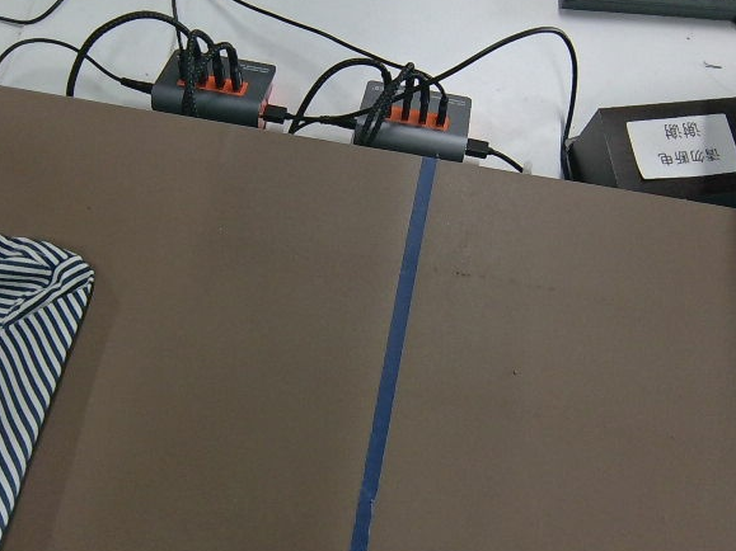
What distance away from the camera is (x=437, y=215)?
15.46 inches

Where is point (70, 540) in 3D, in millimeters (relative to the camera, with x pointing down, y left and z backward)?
(151, 170, -331)

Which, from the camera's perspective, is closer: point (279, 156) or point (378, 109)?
point (279, 156)

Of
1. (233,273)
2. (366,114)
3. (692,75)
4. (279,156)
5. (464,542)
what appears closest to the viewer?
(464,542)

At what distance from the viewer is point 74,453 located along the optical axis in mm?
345

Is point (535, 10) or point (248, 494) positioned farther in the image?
point (535, 10)

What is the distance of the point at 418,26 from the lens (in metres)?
0.56

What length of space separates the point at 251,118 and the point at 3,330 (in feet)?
0.81

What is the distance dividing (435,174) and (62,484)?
30.1 centimetres

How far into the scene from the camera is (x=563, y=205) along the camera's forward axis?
39.7cm

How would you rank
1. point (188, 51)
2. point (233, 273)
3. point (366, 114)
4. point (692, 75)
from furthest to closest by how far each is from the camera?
1. point (692, 75)
2. point (366, 114)
3. point (188, 51)
4. point (233, 273)

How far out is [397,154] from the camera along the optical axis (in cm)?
40.4

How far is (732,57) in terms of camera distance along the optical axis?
1.829 ft

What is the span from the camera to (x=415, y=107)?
0.49 meters

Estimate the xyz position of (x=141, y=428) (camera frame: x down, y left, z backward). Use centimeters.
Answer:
(9.2, 13.5, -34.9)

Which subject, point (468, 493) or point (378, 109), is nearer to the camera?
point (468, 493)

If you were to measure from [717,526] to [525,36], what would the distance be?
0.43 metres

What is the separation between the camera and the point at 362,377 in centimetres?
36.1

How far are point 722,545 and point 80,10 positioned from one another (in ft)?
2.18

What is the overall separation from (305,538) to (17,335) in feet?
0.70

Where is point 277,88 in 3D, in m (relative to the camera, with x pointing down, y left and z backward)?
(-0.171, 0.082, -0.536)

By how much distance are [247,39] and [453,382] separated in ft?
1.25

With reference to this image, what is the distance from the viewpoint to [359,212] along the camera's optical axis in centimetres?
39.2
